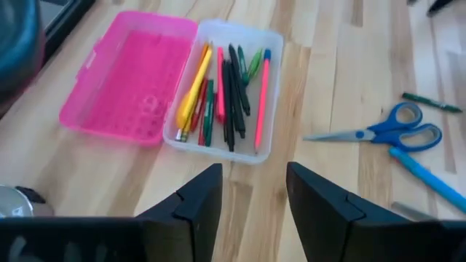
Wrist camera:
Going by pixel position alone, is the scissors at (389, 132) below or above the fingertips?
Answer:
The scissors at (389, 132) appears above the fingertips in the shot.
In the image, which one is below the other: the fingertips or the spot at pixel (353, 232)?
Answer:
The spot at pixel (353, 232) appears below the fingertips in the image.
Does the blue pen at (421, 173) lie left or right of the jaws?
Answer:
Looks like right.
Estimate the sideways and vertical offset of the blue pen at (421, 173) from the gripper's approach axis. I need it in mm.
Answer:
To center the blue pen at (421, 173) on the tool axis, the gripper moves 233 millimetres right and 98 millimetres down.
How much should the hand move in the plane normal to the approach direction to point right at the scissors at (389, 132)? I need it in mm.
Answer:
The gripper should go 208 millimetres right and 56 millimetres down.
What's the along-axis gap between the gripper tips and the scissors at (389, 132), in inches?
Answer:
I'd say 8.6 inches.
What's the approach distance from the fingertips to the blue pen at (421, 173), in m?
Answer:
Close to 0.174 metres.
